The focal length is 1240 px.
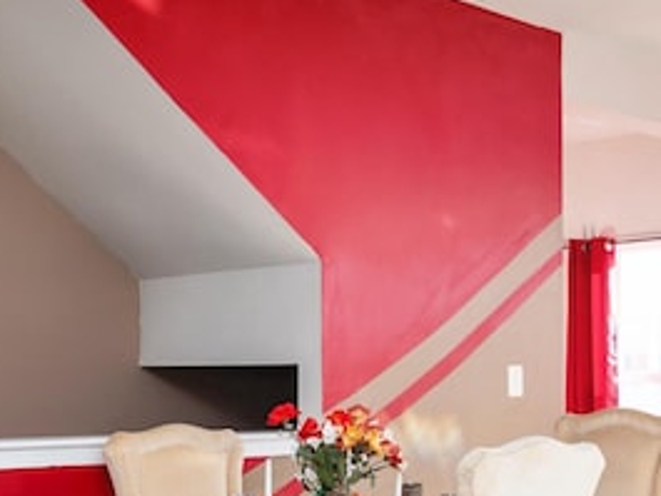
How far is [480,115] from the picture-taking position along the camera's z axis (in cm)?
473

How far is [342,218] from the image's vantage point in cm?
420

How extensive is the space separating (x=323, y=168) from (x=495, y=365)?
3.63 feet

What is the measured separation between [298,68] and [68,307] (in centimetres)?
125

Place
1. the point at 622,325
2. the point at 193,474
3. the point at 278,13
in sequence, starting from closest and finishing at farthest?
the point at 193,474 → the point at 278,13 → the point at 622,325

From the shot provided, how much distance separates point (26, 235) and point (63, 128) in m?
0.52

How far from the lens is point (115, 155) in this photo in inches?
162

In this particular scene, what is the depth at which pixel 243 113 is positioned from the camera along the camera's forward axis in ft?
13.0

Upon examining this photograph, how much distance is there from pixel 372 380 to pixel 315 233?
0.55m

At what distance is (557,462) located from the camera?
8.32ft

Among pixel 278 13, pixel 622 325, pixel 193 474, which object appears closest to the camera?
pixel 193 474

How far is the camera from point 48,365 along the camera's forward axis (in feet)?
14.7

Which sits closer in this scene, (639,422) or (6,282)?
(639,422)

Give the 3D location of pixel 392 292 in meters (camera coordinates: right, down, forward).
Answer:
(0.22, 0.16, 4.33)

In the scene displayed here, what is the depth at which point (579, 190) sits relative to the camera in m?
7.27

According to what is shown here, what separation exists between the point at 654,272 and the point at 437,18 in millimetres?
2985

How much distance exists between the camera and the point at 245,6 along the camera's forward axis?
4.00 metres

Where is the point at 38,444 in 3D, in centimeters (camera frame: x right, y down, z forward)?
(-80, 54, 339)

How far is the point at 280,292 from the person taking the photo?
14.0ft

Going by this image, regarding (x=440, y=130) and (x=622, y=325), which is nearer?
(x=440, y=130)

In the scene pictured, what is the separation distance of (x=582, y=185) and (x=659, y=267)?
2.23ft

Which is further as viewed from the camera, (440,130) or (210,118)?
(440,130)

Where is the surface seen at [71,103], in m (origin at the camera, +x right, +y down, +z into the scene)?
(-0.81, -0.45, 3.98)
